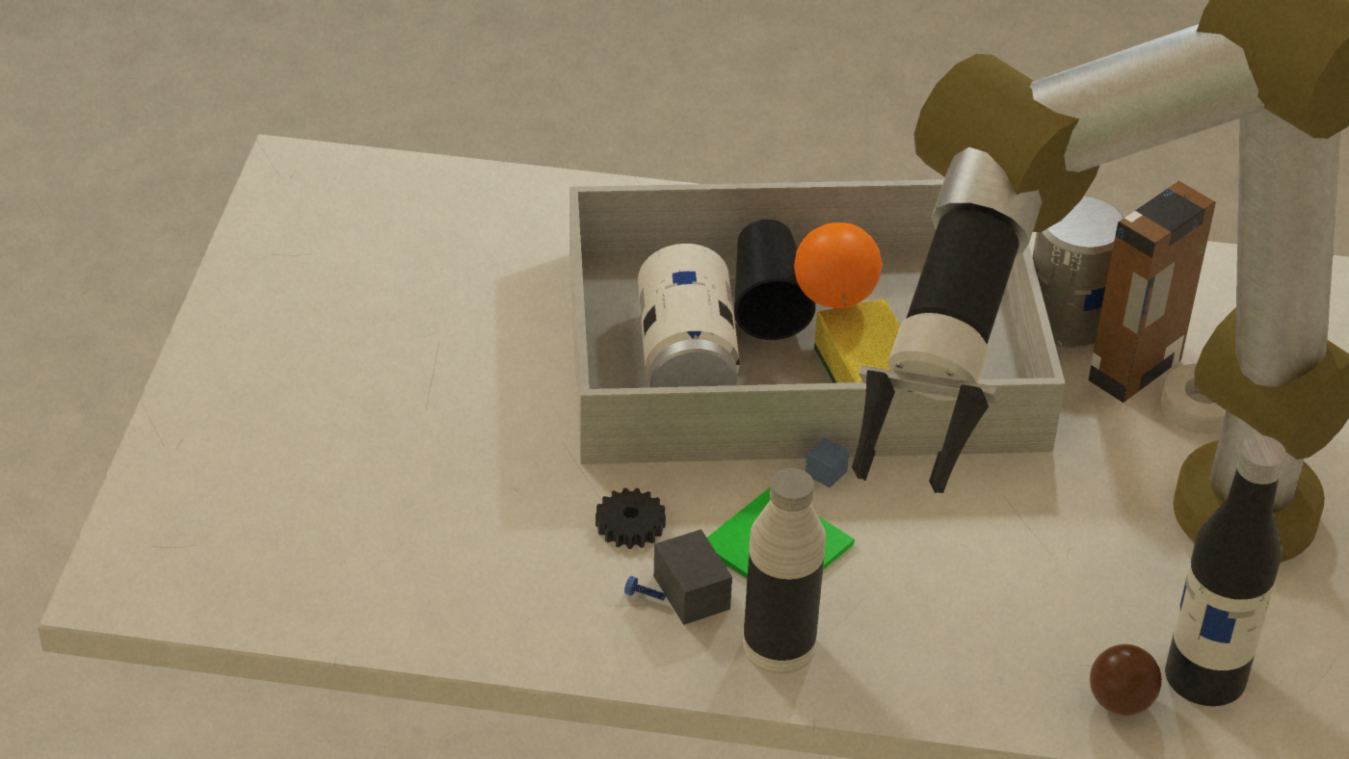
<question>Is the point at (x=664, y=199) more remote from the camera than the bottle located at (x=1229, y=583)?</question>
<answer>yep</answer>
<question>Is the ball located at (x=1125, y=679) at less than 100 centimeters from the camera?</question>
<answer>nope</answer>
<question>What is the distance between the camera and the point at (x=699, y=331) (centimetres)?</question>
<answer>201 centimeters</answer>
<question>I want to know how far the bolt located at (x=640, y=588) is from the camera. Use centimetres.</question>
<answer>190 centimeters</answer>
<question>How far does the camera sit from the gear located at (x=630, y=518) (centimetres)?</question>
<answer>195 centimeters</answer>
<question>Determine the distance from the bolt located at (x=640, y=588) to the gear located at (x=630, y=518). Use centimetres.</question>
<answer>7 centimeters</answer>
